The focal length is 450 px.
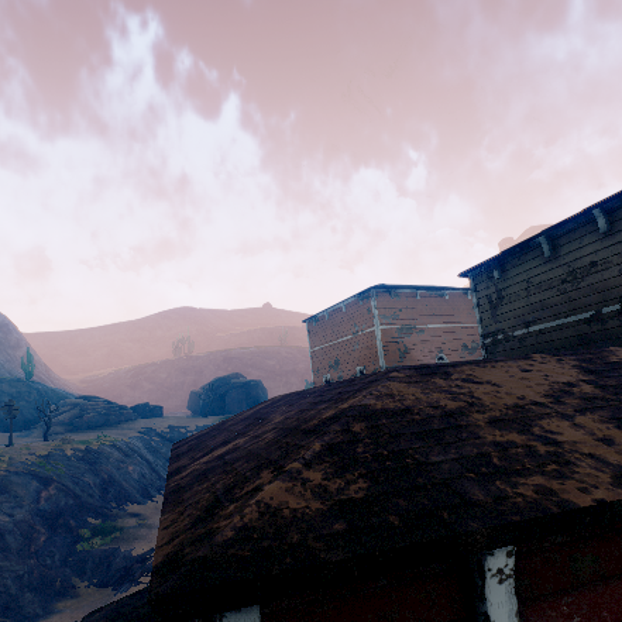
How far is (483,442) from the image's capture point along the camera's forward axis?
108 inches

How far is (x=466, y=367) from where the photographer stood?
4445 mm

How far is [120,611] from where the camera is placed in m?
9.24

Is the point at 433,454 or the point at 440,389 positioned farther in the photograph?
the point at 440,389

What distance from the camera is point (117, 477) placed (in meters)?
30.6

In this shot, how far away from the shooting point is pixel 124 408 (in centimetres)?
4977

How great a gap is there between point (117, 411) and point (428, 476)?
170 ft

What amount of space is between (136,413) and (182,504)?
178ft

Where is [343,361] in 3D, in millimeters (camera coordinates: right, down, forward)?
(1927, 3130, 26792)

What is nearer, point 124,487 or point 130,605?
point 130,605

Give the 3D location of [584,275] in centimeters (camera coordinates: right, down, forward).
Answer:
(595, -72, 993)

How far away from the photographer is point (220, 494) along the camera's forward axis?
260 cm

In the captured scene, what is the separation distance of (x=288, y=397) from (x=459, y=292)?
21453 millimetres

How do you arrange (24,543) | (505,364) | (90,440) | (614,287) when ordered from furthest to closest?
1. (90,440)
2. (24,543)
3. (614,287)
4. (505,364)

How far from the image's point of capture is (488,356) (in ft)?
42.6

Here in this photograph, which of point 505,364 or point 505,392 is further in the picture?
point 505,364

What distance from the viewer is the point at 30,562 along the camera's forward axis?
21.4 m

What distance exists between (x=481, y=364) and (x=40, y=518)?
2755 centimetres

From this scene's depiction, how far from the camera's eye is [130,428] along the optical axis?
4517 centimetres

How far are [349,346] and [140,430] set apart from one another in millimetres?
28682

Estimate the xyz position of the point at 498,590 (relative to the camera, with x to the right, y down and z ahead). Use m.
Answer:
(0.84, 1.27, 2.00)

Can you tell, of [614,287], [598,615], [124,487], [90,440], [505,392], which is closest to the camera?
[598,615]

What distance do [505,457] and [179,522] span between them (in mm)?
1847
